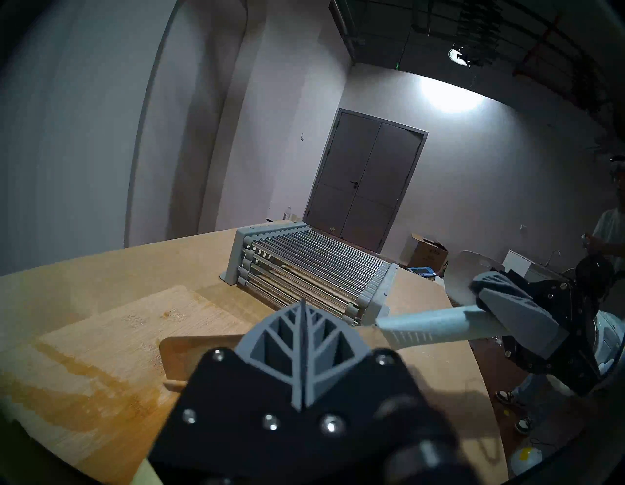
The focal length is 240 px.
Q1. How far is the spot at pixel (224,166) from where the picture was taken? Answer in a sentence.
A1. In this image, the depth of the spot at pixel (224,166) is roughly 1.86 metres.

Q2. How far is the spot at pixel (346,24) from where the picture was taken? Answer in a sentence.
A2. In this image, the depth of the spot at pixel (346,24) is roughly 2.90 metres.

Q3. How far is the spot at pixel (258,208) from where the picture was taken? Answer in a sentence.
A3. In this image, the depth of the spot at pixel (258,208) is roughly 2.51 metres.

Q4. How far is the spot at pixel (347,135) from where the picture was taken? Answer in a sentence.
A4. In this image, the depth of the spot at pixel (347,135) is roughly 4.01 metres.

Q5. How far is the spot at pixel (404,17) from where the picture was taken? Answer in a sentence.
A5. In this image, the depth of the spot at pixel (404,17) is roughly 3.63 metres.

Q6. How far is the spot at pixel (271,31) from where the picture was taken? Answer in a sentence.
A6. In this image, the depth of the spot at pixel (271,31) is roughly 1.63 metres.

